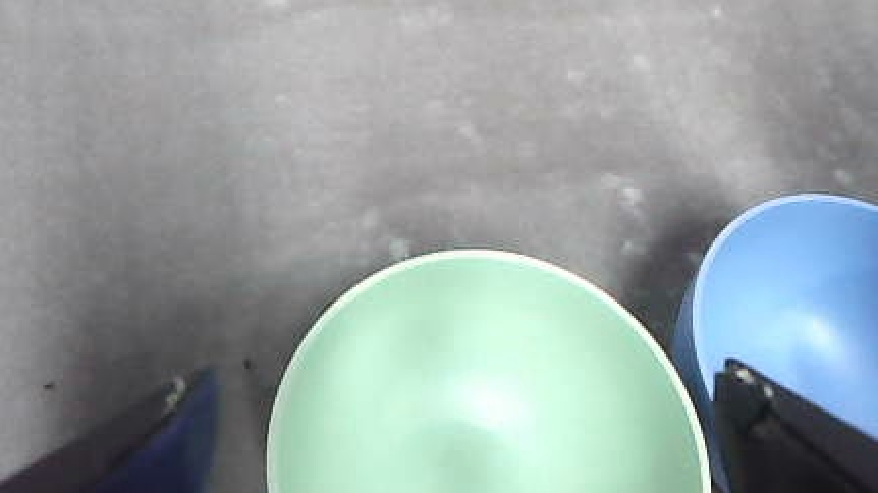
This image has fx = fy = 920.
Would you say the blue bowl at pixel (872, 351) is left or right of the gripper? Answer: right
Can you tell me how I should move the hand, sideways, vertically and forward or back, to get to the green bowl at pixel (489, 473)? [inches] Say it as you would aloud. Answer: zero inches to the right, six inches down and eight inches forward
